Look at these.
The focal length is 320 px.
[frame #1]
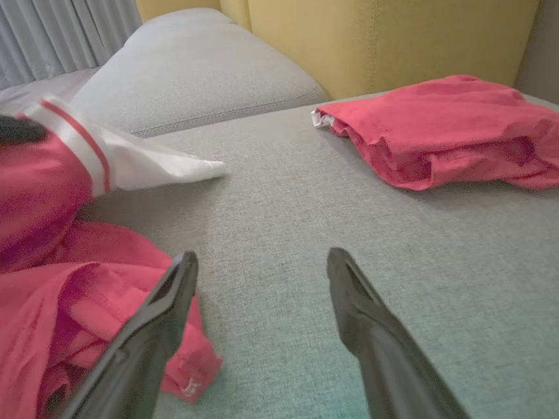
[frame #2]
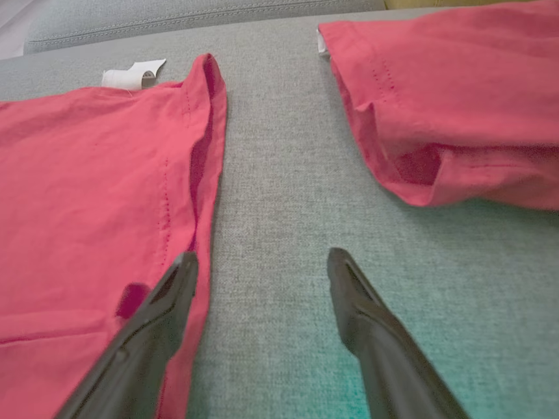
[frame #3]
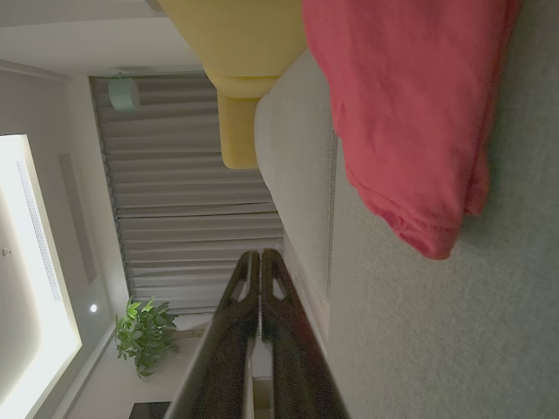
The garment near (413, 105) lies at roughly 167 millimeters from the camera.
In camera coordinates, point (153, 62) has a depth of 2841 millimeters.
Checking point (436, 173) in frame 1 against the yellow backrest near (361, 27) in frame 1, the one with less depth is point (436, 173) in frame 1.
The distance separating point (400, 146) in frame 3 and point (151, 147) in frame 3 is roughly 3806 millimeters.
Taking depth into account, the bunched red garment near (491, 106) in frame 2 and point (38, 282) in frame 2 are 188 millimeters apart.
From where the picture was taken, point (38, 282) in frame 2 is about 122 millimeters away.
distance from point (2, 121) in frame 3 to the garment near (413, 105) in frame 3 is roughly 3266 millimeters
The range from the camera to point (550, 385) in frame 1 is 126 millimeters.
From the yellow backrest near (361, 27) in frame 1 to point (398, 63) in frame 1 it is 80 millimeters.
